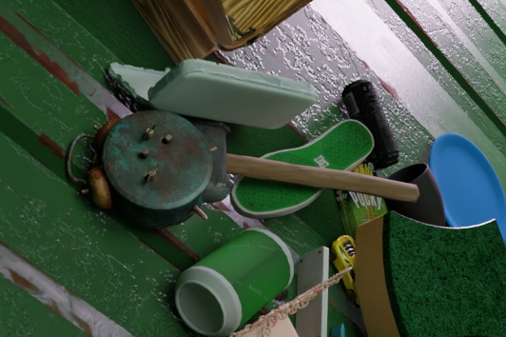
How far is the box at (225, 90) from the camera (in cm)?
105.3
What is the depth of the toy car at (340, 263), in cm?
123.1
